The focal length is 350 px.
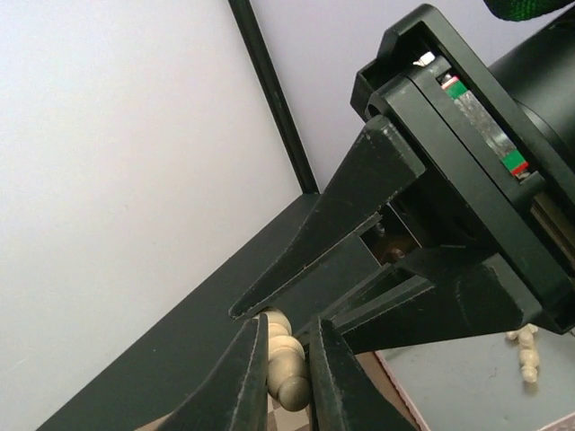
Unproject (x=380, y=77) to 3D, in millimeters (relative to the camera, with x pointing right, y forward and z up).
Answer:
(29, 112, 45)

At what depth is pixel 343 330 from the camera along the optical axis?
10.4 centimetres

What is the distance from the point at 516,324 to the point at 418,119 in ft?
0.185

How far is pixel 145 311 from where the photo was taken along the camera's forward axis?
621 millimetres

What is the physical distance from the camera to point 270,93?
774mm

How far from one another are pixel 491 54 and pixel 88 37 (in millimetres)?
596

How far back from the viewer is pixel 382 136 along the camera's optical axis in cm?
9.0

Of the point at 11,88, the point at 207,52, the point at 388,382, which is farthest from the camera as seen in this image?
the point at 207,52

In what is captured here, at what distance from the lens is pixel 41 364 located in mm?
513

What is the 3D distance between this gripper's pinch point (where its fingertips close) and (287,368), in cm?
1.1

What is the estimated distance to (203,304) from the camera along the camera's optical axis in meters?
0.597

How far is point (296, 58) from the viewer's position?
0.710 meters

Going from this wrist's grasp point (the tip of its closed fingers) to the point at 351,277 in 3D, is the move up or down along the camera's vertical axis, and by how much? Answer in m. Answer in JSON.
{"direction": "down", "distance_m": 0.053}

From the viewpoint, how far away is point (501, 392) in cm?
30.2

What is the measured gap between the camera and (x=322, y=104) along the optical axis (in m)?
0.732

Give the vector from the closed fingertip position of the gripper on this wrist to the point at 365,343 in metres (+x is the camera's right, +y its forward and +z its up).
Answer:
(0.022, 0.008, -0.004)

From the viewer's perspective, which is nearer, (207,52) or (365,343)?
(365,343)

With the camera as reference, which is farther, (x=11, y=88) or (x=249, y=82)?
(x=249, y=82)

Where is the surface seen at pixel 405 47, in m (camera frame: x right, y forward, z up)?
(0.033, 0.099, 0.048)

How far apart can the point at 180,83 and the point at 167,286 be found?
1.223 ft

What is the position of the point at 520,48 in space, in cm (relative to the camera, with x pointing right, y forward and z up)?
(7.1, 10.7, 5.2)

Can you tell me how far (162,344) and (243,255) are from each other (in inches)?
8.84

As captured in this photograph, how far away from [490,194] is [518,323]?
3.3 cm

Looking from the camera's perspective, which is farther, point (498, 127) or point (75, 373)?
point (75, 373)

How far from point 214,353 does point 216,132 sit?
1.383 ft

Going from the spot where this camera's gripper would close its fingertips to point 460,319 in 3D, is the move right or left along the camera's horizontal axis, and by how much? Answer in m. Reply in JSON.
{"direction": "right", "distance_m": 0.044}

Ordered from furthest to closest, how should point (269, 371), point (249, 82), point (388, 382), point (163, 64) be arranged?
point (249, 82) → point (163, 64) → point (388, 382) → point (269, 371)
